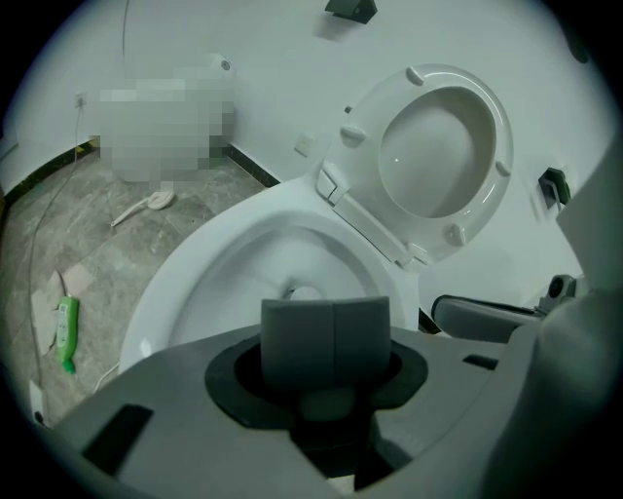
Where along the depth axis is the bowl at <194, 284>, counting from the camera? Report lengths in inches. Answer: 4.2 inches
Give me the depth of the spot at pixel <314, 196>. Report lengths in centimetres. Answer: 29.6 centimetres
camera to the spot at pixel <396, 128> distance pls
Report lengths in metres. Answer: 0.222 metres
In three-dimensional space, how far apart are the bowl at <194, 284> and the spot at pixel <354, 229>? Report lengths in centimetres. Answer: 27.8 centimetres
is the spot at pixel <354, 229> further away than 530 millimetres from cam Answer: no
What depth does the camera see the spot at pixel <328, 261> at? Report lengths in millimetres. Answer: 376 millimetres
